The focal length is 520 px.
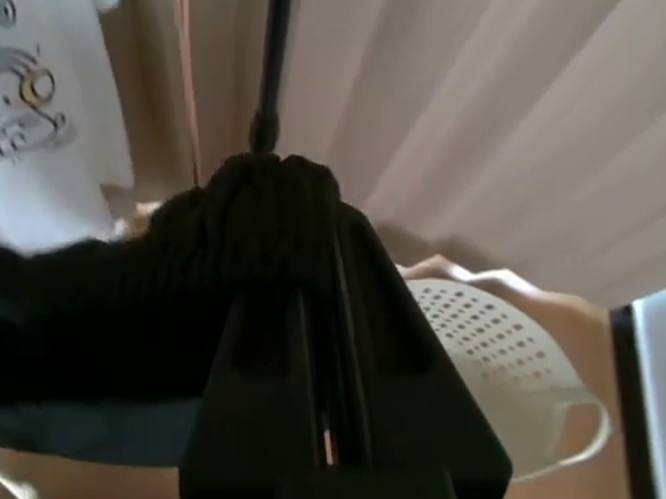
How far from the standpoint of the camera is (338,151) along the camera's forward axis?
1.085 metres

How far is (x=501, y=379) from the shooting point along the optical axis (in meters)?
1.287

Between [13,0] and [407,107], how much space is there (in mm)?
600

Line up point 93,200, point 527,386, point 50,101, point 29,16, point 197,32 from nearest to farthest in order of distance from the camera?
point 29,16, point 50,101, point 197,32, point 93,200, point 527,386

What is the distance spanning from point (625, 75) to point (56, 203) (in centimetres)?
90.8

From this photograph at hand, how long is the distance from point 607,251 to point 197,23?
3.408 feet

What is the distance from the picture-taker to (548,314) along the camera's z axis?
1.553 meters

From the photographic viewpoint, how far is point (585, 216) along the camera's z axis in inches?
45.79

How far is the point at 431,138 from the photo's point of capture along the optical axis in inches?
38.47

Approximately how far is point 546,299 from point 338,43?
1073 mm

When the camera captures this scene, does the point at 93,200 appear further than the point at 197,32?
Yes

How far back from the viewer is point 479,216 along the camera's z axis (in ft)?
3.979

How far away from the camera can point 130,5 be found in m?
0.737

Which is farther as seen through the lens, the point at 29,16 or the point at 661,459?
the point at 661,459

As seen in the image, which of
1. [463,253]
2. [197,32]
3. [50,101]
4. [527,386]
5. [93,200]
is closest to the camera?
[50,101]

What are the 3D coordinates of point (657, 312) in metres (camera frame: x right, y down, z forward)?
(0.815, 0.159, 1.426)

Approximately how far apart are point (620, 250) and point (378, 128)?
0.684 meters

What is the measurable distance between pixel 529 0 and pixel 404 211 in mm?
605

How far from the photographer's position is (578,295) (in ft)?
5.020

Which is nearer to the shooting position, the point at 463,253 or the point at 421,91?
the point at 421,91

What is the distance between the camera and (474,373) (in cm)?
134.3

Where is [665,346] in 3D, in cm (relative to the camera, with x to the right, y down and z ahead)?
(80.7, 23.6, 138.2)

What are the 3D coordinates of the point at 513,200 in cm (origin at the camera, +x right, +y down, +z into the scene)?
(37.0, -10.2, 113.4)
